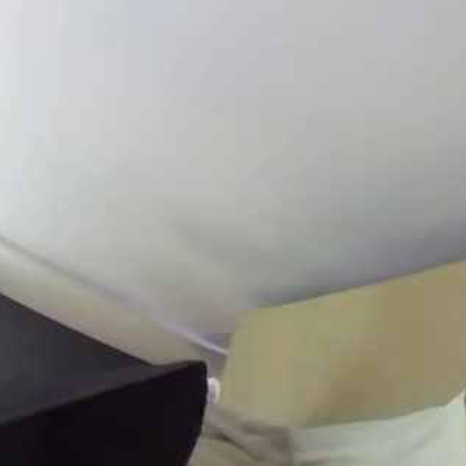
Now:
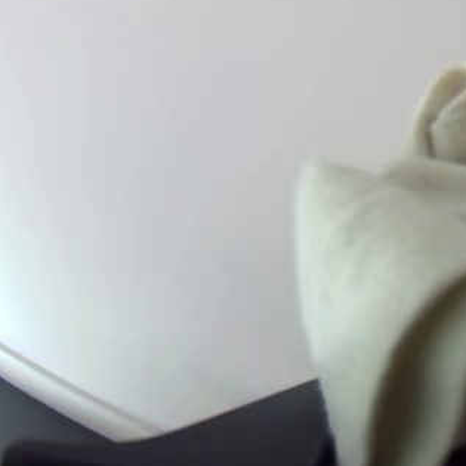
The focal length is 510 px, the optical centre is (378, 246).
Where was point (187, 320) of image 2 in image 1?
[132, 74]
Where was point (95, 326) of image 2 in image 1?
[8, 105]
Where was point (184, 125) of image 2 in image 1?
out of view
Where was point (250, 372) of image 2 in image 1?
[188, 151]
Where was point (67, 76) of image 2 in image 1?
out of view
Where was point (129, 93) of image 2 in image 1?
out of view
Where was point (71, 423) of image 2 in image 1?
out of view
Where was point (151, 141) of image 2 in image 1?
out of view
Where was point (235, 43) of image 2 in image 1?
out of view
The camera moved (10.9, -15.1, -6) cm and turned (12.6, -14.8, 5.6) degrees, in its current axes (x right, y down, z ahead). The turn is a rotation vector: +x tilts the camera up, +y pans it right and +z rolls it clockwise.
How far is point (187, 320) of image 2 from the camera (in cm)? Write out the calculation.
In image 1: (132, 74)
Lens distortion: too large to triangulate
Estimated depth ~ 64.2 cm
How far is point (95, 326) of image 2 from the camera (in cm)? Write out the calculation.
In image 1: (8, 105)
Lens distortion: too large to triangulate
Estimated depth ~ 75.7 cm
